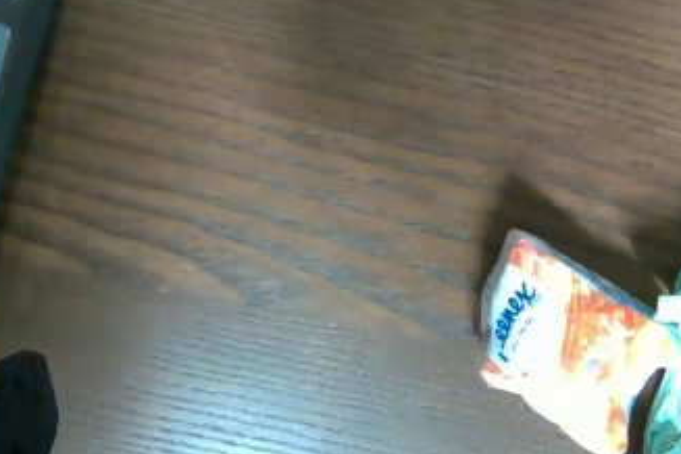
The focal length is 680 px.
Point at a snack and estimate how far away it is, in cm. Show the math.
Pixel: (582, 346)
Edges: (483, 295), (638, 390)
Span in the image = √((638 - 483)² + (390 - 295)²) = 182 px
True span ≈ 5.7 cm
Distance = focal length · true span / span in the image = 680 · 5.7 / 182 = 21.3 cm
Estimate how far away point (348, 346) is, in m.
0.255
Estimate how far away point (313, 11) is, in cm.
26.7
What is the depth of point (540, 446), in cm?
25.2
